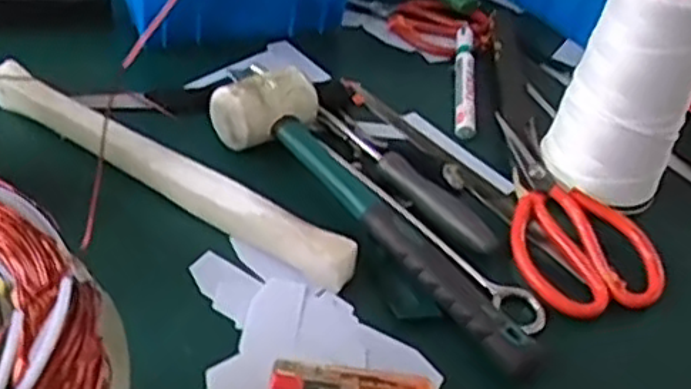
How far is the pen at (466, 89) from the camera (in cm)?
66.4
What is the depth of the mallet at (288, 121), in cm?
52.1
